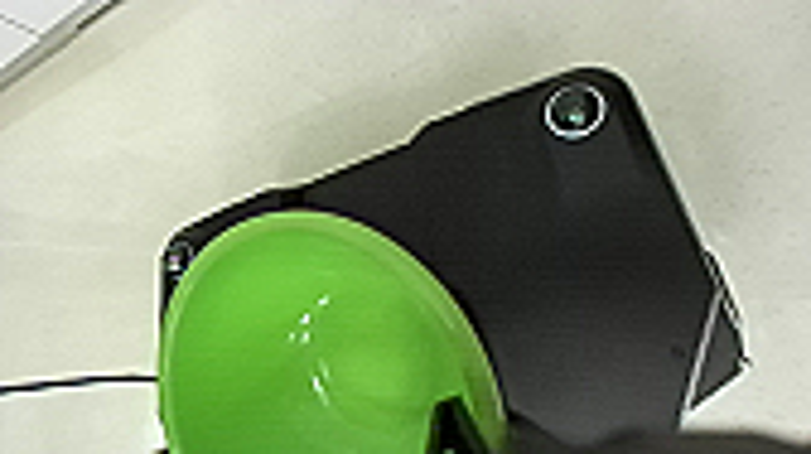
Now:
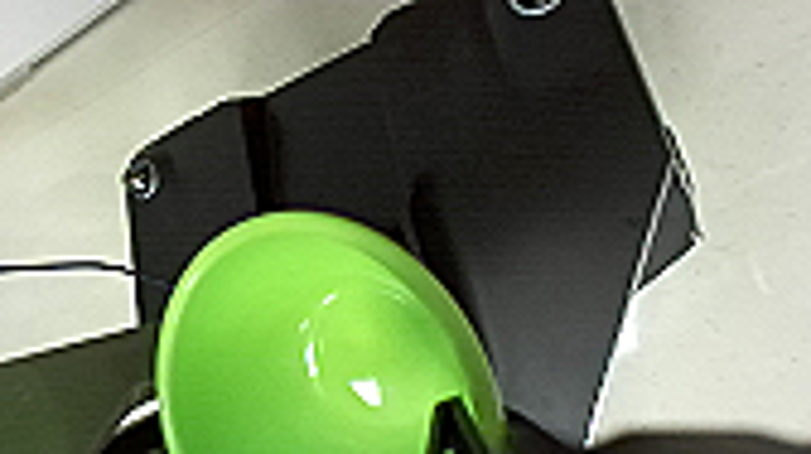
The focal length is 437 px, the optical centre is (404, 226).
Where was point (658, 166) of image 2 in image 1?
[704, 296]
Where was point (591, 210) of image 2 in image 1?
[634, 333]
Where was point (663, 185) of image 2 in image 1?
[711, 316]
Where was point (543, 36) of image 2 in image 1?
[580, 159]
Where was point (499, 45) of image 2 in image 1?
[537, 160]
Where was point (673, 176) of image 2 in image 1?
[720, 309]
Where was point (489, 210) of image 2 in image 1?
[528, 324]
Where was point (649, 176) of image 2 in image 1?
[694, 302]
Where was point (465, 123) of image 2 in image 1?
[503, 233]
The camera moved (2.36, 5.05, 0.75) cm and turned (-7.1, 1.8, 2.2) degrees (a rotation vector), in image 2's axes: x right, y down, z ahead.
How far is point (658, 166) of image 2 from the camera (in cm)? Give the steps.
Match in image 1: (704, 296)
Lens distortion: small
Corrected for the turn = (704, 296) rotated by (7.1, -1.8, -2.2) degrees = (683, 230)
Shift in y = 230 - 166 = 64 px
Pixels from centre = 230 - 226 = 4 px
Depth = (focal length * move down - pixels from centre * move ahead) / shift = (437 * 5.05 - 4 * 0.75) / 64 = (2206.85 - 3) / 64 = 2203.85 / 64 = 34.4 cm
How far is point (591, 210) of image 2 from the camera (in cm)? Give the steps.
Match in image 1: (634, 333)
Lens distortion: small
Corrected for the turn = (634, 333) rotated by (7.1, -1.8, -2.2) degrees = (615, 268)
Shift in y = 268 - 210 = 58 px
Pixels from centre = 268 - 226 = 42 px
Depth = (focal length * move down - pixels from centre * move ahead) / shift = (437 * 5.05 - 42 * 0.75) / 58 = (2206.85 - 31.5) / 58 = 2175.35 / 58 = 37.5 cm
